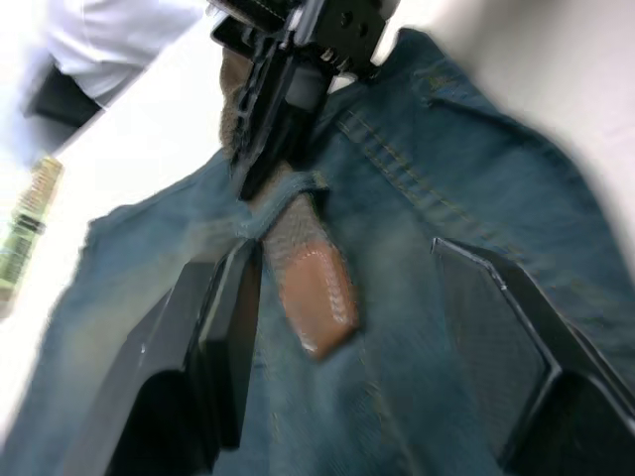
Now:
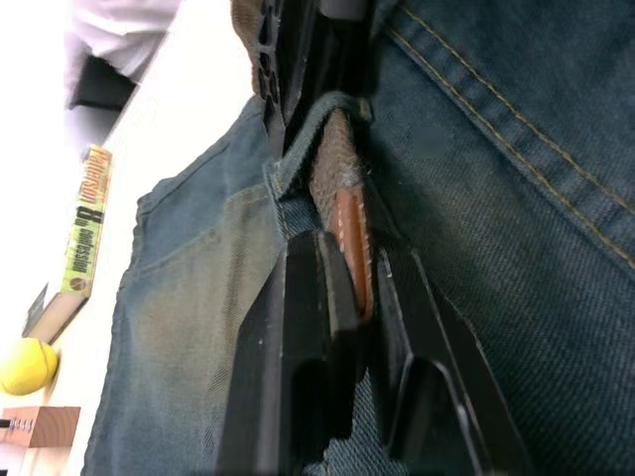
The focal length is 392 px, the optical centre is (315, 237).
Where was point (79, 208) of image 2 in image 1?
[22, 217]
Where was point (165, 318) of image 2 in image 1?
[105, 336]
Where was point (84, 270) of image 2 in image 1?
[15, 281]
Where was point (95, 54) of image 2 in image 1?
[64, 70]
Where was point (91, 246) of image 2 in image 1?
[27, 257]
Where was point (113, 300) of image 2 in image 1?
[44, 316]
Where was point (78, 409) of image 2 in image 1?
out of view
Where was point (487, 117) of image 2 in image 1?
[411, 199]
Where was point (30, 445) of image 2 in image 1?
out of view
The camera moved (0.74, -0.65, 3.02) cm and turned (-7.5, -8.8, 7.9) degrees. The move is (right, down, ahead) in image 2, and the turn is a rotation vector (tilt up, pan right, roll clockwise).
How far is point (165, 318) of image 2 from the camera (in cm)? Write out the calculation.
Match in image 1: (105, 336)
Lens distortion: small
Corrected for the turn = (105, 336) rotated by (7.5, 8.8, -7.9) degrees = (192, 300)
Disparity in x = 192 - 165 = 27 px
Pixels from centre = 192 - 315 = -123 px
Depth = (focal length * move right - pixels from centre * move ahead) / disparity = (392 * 0.74 - (-123) * 3.02) / 27 = (290.08 - (-371.46)) / 27 = 661.54 / 27 = 24.5 cm
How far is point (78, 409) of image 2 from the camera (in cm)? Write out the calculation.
Match in image 1: out of view, so can't triangulate
Estimated depth ≈ 35.2 cm
